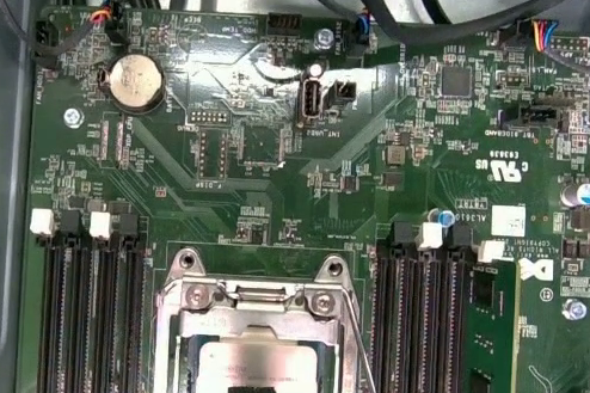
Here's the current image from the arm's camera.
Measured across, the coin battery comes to 0.9 inches.
